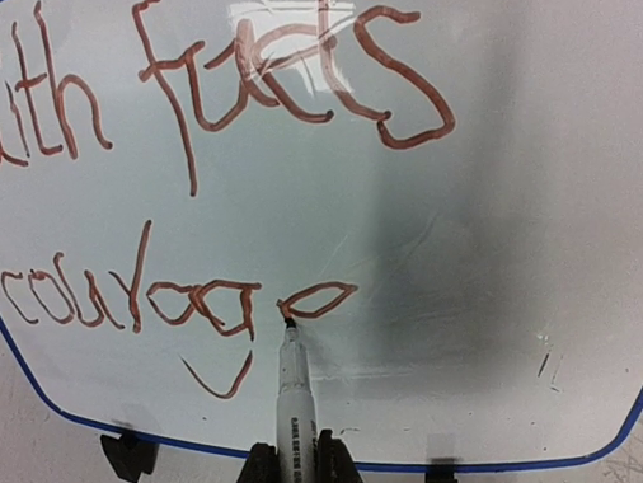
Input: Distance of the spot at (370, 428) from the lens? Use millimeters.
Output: 162 mm.
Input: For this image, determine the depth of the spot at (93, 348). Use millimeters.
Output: 169 mm.
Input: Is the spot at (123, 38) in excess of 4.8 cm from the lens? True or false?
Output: True.
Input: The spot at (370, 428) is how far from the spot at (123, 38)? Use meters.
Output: 0.160 m.
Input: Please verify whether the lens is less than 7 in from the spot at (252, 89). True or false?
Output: True.
